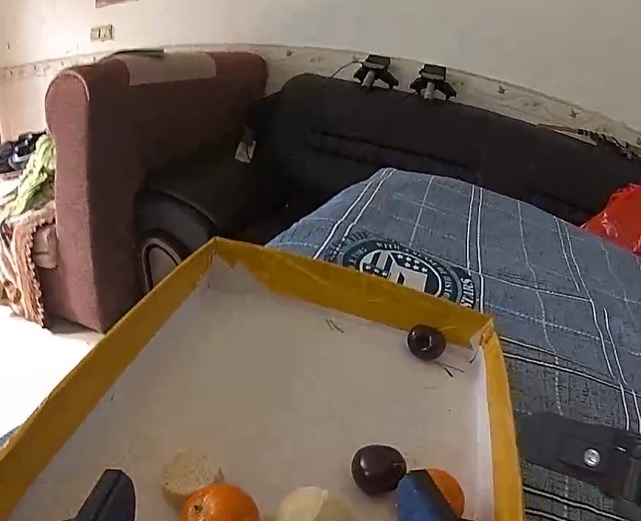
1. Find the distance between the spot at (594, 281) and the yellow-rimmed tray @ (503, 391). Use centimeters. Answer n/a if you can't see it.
39.9 cm
